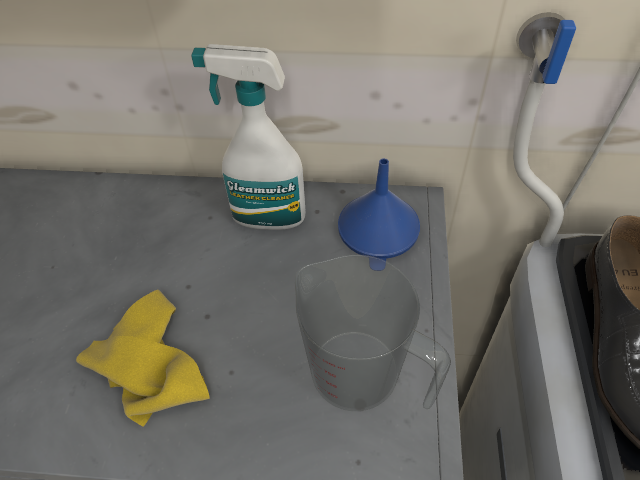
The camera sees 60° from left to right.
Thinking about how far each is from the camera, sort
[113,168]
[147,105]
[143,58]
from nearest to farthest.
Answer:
[143,58]
[147,105]
[113,168]

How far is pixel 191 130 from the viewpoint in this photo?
794 millimetres

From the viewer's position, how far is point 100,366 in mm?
642

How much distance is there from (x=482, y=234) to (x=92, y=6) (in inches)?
25.54

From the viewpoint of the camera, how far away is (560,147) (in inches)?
29.88

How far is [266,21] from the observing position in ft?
2.141

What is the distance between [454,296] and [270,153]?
533 mm

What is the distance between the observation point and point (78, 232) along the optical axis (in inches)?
31.47

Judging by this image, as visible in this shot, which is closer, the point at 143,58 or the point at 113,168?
the point at 143,58

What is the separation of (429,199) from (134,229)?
43.0cm

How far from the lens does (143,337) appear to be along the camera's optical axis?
0.659 m

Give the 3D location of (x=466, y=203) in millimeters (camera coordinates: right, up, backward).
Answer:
(226, 56, -860)

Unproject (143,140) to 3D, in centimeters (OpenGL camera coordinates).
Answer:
(-25.8, 14.6, -81.7)

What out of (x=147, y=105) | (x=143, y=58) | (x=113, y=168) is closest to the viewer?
(x=143, y=58)

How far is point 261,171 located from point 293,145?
0.373ft

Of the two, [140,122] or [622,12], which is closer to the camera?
[622,12]

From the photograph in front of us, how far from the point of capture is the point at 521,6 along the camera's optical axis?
0.612 m

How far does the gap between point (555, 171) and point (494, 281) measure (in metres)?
0.278

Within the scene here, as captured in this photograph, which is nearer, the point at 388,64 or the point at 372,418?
the point at 372,418

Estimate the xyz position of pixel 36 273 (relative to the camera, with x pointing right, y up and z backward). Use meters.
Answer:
(-0.384, -0.045, -0.755)

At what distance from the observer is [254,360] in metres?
0.665

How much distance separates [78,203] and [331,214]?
379 mm

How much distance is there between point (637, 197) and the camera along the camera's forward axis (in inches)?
32.22
